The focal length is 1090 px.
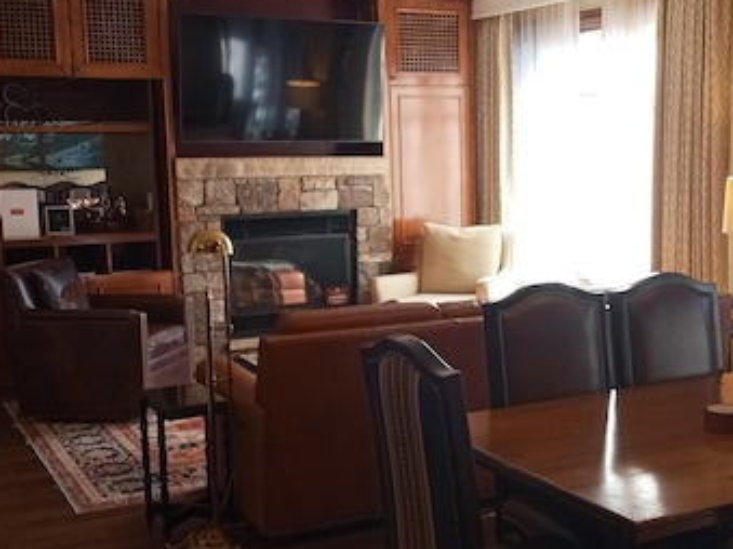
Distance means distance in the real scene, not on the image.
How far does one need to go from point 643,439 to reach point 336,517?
5.41ft

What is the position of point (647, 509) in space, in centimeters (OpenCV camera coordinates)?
(60, 50, 226)

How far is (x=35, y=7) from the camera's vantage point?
263 inches

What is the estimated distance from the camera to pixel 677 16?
6.01 meters

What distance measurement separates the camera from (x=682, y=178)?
6.03 meters

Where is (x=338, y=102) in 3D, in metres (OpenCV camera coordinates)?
(-0.18, -1.18, 7.54)

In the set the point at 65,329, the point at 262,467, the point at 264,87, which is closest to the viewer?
the point at 262,467

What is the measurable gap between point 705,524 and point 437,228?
541 cm

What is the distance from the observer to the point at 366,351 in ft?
8.30

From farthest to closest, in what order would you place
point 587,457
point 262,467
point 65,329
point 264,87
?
point 264,87, point 65,329, point 262,467, point 587,457

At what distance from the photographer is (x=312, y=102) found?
24.6 ft

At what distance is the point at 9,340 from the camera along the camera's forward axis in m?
6.48

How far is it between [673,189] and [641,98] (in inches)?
25.5

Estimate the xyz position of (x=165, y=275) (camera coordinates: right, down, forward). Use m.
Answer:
(-1.27, 0.01, 7.13)

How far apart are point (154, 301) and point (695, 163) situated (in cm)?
325

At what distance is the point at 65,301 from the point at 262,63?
2056 millimetres

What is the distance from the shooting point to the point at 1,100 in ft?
22.8

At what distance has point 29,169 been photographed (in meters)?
7.15

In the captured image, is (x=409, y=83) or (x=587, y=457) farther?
(x=409, y=83)

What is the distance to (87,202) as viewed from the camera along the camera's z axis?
288 inches

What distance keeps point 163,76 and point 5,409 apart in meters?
2.24

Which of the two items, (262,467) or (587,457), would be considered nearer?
(587,457)

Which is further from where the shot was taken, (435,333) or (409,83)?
(409,83)
